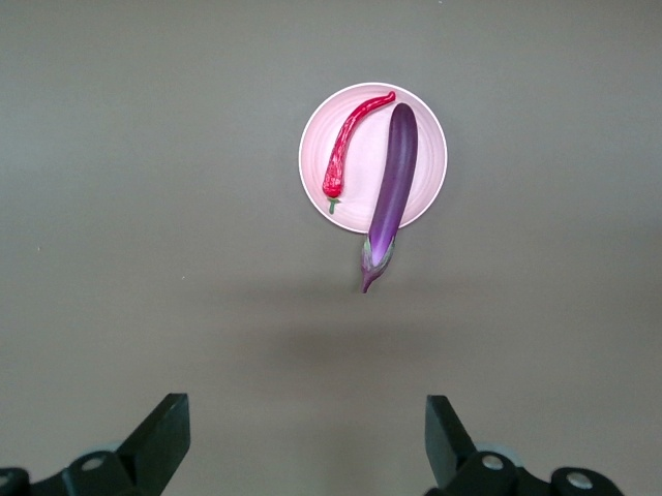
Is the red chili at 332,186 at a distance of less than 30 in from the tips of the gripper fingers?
yes
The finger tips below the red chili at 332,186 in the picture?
yes
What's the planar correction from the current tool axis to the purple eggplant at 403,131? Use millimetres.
right: 96 mm, then up: 182 mm
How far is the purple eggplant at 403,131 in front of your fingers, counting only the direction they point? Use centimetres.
about 35.1 cm
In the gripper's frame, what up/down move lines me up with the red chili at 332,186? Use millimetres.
up: 117 mm
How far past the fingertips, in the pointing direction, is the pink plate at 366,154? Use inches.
about 15.7 in
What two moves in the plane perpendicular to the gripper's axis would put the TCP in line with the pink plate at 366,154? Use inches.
right: 2.1 in, then up: 6.4 in
